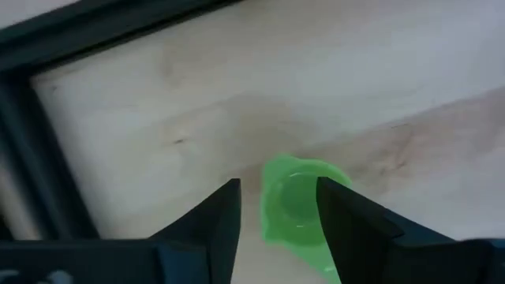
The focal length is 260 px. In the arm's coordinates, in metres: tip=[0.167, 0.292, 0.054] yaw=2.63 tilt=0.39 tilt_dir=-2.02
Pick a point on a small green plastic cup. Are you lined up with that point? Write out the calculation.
Small green plastic cup: pixel (289, 213)
Going straight down, the gripper lands at: (274, 180)
Offset right in the image ≈ 0.009 m
Offset up in the image ≈ -0.019 m
Image right, in the arm's axes = (cos(yaw), sin(yaw)) = (cos(2.63), sin(2.63)) = (-0.872, 0.490)
Image up, in the arm's axes = (-sin(yaw), cos(yaw)) = (-0.490, -0.872)
Move = offset right · image right + offset up · image up = 0.009 · (-0.872, 0.490) + (-0.019) · (-0.490, -0.872) = (0.001, 0.021) m
Target = tip + move = (0.167, 0.292) + (0.001, 0.021) = (0.168, 0.313) m
Length of the move = √(0.001² + 0.021²) = 0.021 m
Lined up (within 0.02 m)? 0.021 ≥ 0.02, so no
